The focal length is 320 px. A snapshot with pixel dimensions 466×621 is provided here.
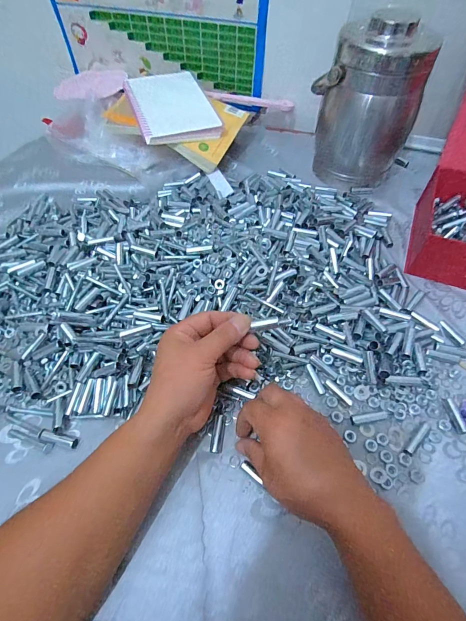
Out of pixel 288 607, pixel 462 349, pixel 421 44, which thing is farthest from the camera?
pixel 421 44

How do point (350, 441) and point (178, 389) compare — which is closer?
point (178, 389)

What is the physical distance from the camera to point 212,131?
2.003ft

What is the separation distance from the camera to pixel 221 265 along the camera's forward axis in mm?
449

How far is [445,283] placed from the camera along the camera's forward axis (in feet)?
1.628

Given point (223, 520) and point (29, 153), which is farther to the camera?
point (29, 153)

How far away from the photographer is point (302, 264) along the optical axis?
456 millimetres

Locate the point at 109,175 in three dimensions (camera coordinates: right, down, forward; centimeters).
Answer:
(-24.5, -26.8, 63.9)

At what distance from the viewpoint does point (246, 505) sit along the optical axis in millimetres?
321

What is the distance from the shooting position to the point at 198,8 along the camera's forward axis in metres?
0.635

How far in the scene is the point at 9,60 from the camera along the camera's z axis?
1064mm

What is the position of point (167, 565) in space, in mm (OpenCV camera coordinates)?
(-60, 233, 295)

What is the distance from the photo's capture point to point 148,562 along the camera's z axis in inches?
11.62

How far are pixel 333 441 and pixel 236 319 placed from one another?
0.466 feet

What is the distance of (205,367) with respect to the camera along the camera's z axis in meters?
0.293

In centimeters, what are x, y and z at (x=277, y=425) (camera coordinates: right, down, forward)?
(3.9, 10.2, 28.5)

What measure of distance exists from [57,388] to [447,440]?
1.478 ft

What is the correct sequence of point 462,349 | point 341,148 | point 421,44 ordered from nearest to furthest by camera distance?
point 462,349 < point 421,44 < point 341,148

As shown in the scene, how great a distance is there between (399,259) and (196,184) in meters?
0.380

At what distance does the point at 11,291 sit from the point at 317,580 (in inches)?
19.79

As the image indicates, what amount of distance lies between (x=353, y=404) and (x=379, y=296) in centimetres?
16.4

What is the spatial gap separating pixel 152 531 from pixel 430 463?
0.956 feet

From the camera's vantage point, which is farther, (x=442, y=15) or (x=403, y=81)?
(x=442, y=15)
